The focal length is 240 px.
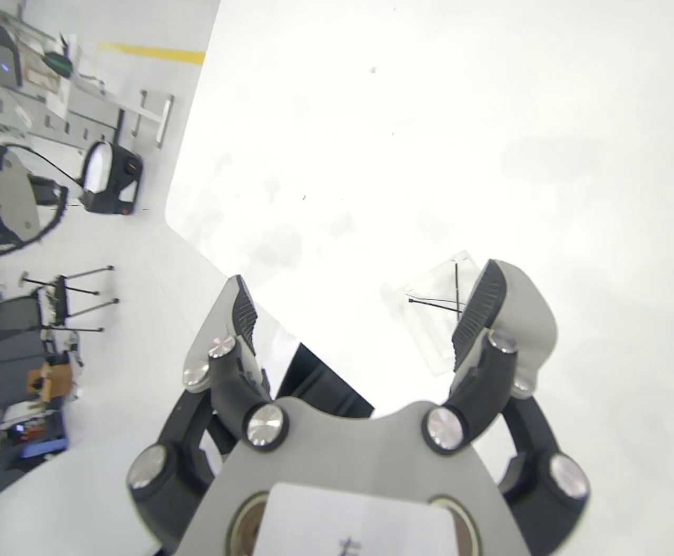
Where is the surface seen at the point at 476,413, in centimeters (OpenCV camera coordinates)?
(3.1, 4.0, 6.1)

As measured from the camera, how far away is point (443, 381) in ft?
0.878

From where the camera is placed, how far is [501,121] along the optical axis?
0.250m

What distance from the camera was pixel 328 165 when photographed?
368 mm

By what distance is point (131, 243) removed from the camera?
2489 millimetres

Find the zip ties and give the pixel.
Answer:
(446, 308)

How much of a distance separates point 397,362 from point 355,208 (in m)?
0.215

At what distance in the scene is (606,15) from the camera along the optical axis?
0.210 m

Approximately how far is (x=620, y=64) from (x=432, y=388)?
35.9cm

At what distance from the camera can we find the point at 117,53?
9.281ft

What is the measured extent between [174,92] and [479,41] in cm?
285.7

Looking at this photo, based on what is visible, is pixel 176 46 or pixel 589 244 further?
pixel 176 46

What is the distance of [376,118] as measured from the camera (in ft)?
1.077

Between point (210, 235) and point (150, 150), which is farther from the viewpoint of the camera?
point (150, 150)

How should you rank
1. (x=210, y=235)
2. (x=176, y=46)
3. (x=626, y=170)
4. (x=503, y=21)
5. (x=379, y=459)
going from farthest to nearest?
(x=176, y=46) > (x=210, y=235) > (x=503, y=21) > (x=626, y=170) > (x=379, y=459)

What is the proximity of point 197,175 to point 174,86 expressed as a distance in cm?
243.0

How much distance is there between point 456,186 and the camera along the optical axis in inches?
10.59

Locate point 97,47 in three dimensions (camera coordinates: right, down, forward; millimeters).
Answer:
(-3518, -2873, 3133)
